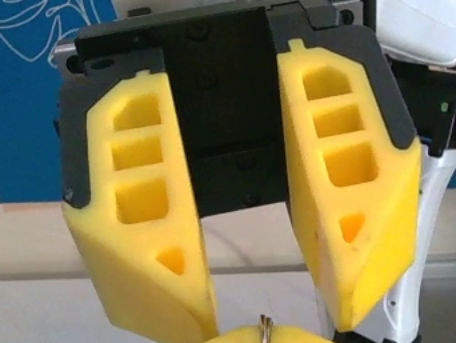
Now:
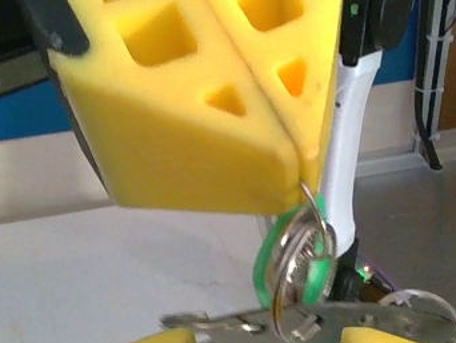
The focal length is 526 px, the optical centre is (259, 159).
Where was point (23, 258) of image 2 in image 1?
[91, 314]
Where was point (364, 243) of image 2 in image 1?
out of view
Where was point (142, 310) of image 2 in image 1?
out of view
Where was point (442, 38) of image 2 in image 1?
out of view
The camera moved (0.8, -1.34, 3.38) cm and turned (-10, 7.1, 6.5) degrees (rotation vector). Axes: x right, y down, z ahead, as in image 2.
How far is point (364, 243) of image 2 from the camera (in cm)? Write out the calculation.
Same point in image 1: out of view, so can't triangulate
Depth by eye ≈ 71.5 cm
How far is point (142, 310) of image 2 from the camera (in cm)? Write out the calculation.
Same point in image 1: out of view, so can't triangulate
Depth by eye ≈ 65.1 cm
